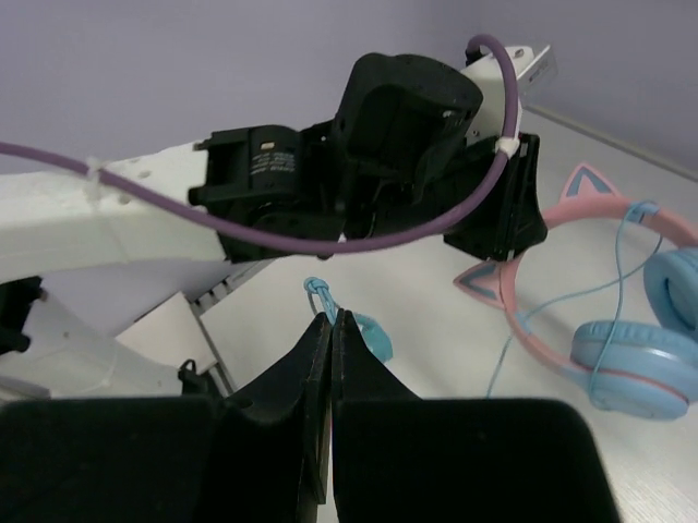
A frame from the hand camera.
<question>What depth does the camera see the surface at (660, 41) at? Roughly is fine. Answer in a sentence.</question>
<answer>The distance between the lens and the surface at (660, 41) is 56 centimeters.</answer>
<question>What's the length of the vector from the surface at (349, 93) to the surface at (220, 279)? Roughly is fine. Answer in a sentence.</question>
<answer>The distance of the surface at (349, 93) from the surface at (220, 279) is about 62 centimeters.</answer>
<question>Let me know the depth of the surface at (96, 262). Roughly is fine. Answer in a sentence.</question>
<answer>The depth of the surface at (96, 262) is 27 centimeters.</answer>
